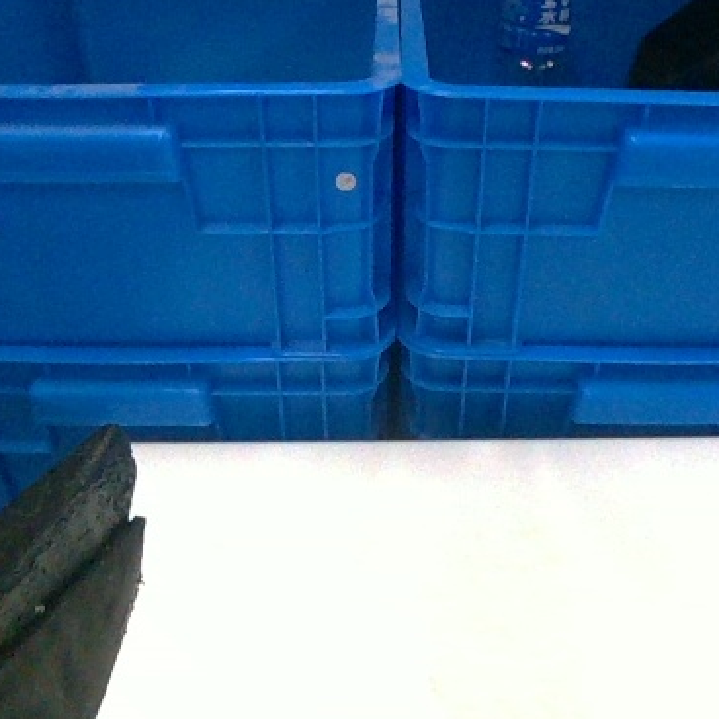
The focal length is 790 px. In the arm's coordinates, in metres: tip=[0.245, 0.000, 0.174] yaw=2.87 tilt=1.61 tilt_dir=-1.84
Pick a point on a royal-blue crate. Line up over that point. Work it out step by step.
Royal-blue crate: pixel (94, 151)
Spot straight below the gripper: below the image
Gap right in the image ≈ -0.150 m
Gap up in the image ≈ 0.274 m
Image right, in the arm's axes = (cos(yaw), sin(yaw)) = (cos(2.87), sin(2.87)) = (-0.963, 0.268)
Image up, in the arm's axes = (-sin(yaw), cos(yaw)) = (-0.268, -0.963)
Move = gap right × image right + gap up × image up = -0.150 × (-0.963, 0.268) + 0.274 × (-0.268, -0.963) = (0.071, -0.304) m
Goal = tip + move = (0.245, 0.000) + (0.071, -0.304) = (0.316, -0.304) m
Distance to move = √(0.071² + (-0.304)²) = 0.312 m
Lined up to begin with (within 0.02 m)? 0.312 ≥ 0.02, so no
